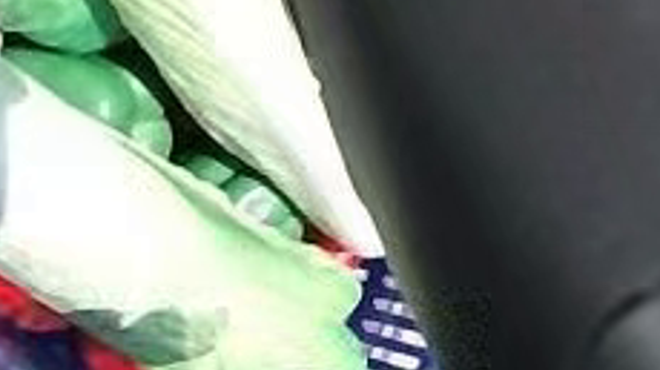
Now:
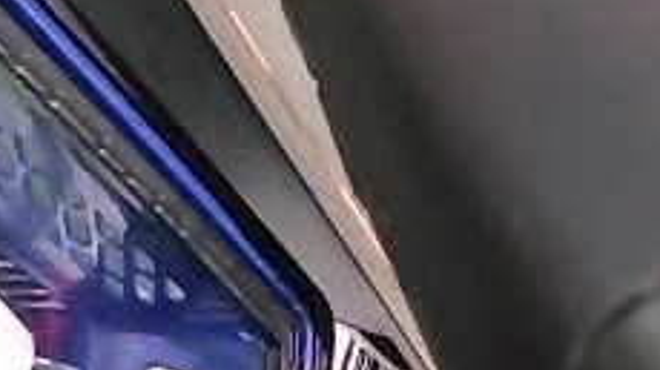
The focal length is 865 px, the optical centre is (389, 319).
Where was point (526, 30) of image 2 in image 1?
moved
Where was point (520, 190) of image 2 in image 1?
on the gripper
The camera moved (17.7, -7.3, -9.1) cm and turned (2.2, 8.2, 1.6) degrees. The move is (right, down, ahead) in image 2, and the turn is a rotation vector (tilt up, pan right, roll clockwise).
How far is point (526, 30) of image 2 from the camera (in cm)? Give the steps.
In image 1: it moved, so can't triangulate
Depth ≈ 5.9 cm
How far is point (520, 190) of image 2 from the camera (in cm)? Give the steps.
In image 1: it moves with the camera, so can't triangulate
Depth ≈ 5.6 cm
